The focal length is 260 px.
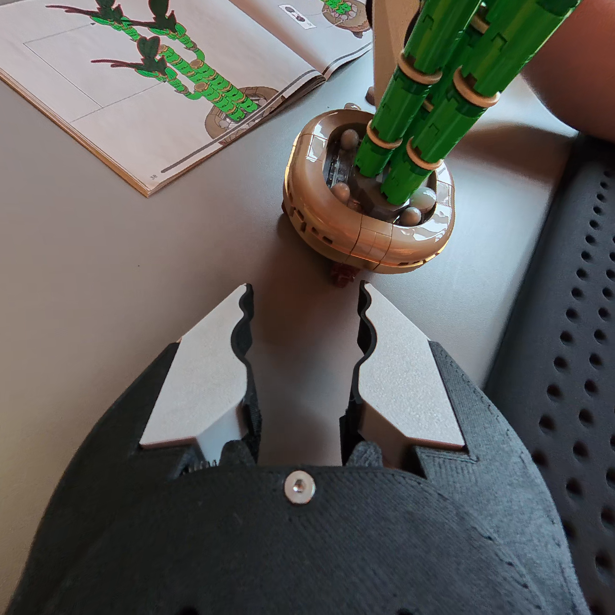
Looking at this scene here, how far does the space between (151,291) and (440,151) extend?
0.514 ft

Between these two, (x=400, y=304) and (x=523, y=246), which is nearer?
(x=400, y=304)

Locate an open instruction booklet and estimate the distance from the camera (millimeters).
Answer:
[150,83], 190 millimeters

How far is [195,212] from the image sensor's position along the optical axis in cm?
16.6

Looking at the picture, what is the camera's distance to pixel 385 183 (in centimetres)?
12.8

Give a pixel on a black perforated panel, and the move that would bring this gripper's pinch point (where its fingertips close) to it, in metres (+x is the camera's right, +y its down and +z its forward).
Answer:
(565, 332), offset (0.179, 0.032, 0.026)

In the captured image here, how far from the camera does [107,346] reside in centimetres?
13.1

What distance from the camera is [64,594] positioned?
0.128 feet

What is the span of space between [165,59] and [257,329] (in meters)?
0.227

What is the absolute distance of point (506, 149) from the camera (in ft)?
0.882

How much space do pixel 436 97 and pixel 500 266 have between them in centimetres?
16.2

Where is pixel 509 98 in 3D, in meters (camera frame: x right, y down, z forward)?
(0.237, -0.245, 0.302)

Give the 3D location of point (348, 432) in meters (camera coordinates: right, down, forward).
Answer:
(0.023, 0.069, 0.142)

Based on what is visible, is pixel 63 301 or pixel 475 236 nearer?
pixel 63 301

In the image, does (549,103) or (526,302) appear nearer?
(526,302)

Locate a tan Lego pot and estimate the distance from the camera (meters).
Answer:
[336,229], 0.123 meters

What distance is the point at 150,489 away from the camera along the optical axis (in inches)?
2.10

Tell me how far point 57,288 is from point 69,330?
25mm

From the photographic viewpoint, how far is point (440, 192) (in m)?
0.144

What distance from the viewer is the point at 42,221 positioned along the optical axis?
143mm
